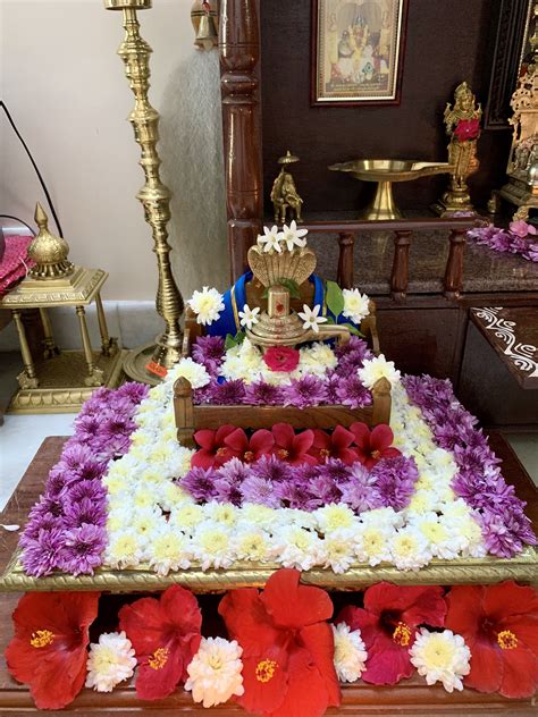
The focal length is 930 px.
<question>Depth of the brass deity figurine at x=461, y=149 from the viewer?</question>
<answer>1.362 m.</answer>
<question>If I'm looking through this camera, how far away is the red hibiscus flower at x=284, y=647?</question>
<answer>0.884 m.</answer>
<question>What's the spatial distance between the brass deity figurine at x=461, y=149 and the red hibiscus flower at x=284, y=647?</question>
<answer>0.800 m.</answer>
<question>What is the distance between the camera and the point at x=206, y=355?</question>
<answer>1.040 m.</answer>
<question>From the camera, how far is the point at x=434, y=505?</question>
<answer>0.941 m.</answer>
